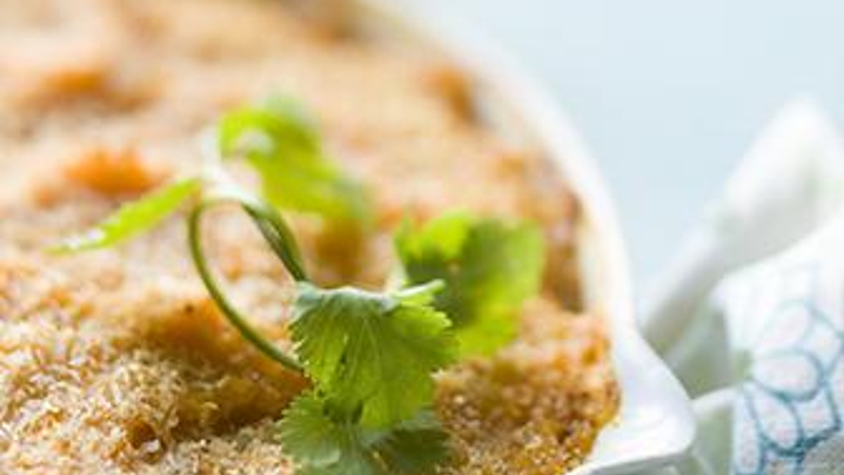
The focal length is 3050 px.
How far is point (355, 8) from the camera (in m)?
0.577
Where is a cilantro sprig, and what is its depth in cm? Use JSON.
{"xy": [347, 333], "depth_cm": 45.2}
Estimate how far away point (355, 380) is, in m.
0.452
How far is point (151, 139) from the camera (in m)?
0.529
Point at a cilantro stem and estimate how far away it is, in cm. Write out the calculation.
Pixel: (214, 285)
Edges: (222, 192), (282, 365)
Apparent size = √((282 − 222)² + (365 − 192)²) = 183 px
Physical size ≈ 2.8 cm
Depth = focal length × physical size / apparent size = 3050 × 2.8 / 183 = 46.7 cm
